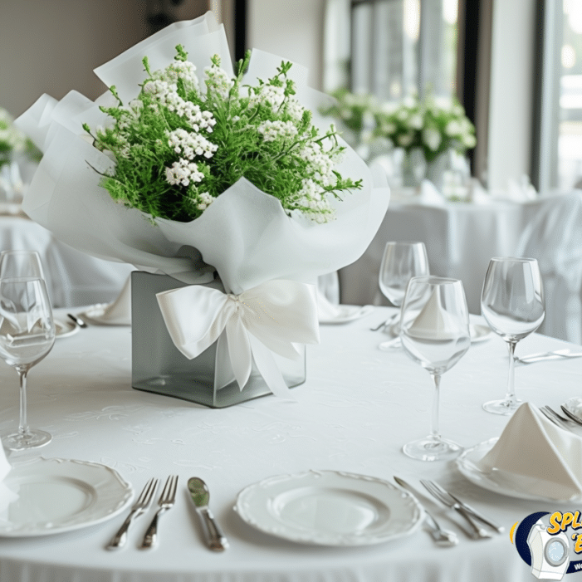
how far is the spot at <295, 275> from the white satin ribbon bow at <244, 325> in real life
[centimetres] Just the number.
9.3

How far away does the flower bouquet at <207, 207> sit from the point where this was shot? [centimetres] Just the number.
148.6

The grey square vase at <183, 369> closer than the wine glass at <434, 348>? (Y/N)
N.

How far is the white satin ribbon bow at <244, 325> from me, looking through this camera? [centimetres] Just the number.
154.8

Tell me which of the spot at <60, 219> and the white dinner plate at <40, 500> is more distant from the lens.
spot at <60, 219>

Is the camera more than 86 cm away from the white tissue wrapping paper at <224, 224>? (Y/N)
Y.

